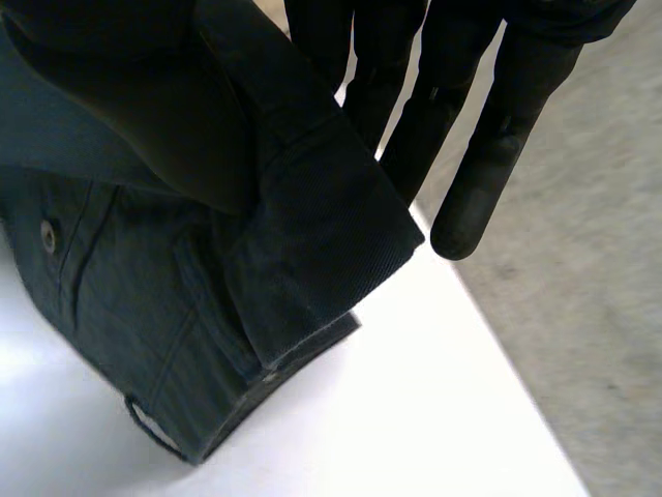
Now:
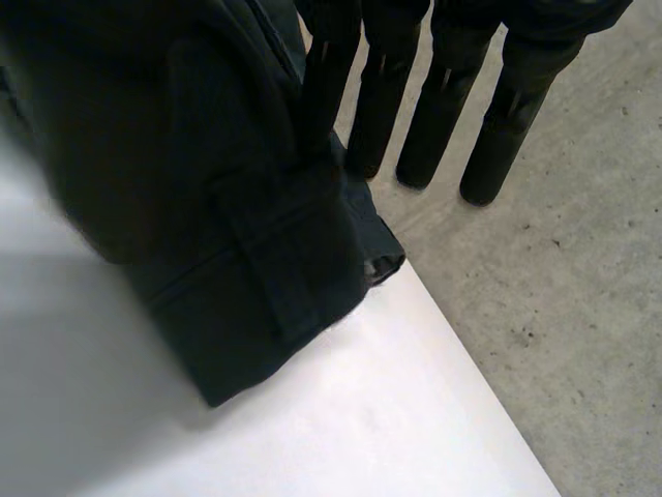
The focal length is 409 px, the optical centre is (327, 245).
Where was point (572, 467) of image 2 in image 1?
[535, 368]
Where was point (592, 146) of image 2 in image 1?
[570, 109]
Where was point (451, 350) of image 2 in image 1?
[443, 282]
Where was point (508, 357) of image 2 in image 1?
[493, 287]
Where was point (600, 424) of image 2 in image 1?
[558, 337]
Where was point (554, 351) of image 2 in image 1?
[528, 282]
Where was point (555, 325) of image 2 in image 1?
[530, 262]
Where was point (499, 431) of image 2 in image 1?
[475, 341]
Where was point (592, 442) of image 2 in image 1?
[551, 351]
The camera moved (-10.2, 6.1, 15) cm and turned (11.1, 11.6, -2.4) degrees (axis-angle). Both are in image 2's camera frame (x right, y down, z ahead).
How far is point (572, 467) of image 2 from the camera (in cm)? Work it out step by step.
In image 1: (535, 368)
Lens distortion: small
Without the rotation = (535, 368) rotated by (-11.1, -11.6, 2.4) degrees = (444, 454)
Shift in x = 444 - 572 = -128 px
Pixels from centre = 444 - 327 = 117 px
Depth = (focal length * move right - pixels from centre * move ahead) / shift = (409 * (-10.2) - 117 * 15) / (-128) = (-4171.8 - 1755) / (-128) = -5926.8 / (-128) = 46.3 cm
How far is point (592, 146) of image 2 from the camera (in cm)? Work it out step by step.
In image 1: (570, 109)
Lens distortion: small
Without the rotation = (570, 109) rotated by (-11.1, -11.6, 2.4) degrees = (465, 208)
Shift in x = 465 - 592 = -127 px
Pixels from centre = 465 - 327 = 138 px
Depth = (focal length * move right - pixels from centre * move ahead) / shift = (409 * (-10.2) - 138 * 15) / (-127) = (-4171.8 - 2070) / (-127) = -6241.8 / (-127) = 49.1 cm
